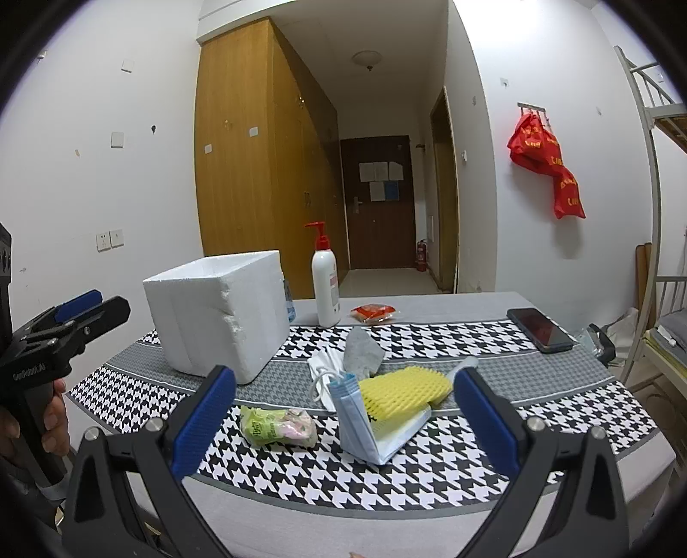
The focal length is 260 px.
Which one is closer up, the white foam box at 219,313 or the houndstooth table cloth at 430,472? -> The houndstooth table cloth.
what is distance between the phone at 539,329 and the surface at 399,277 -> About 317.7 cm.
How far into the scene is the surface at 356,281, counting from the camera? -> About 348.1 cm.
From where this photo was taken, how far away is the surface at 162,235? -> About 124.7 cm.
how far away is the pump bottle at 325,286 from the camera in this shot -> About 48.2 cm.
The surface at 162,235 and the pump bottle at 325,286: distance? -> About 132.1 cm.
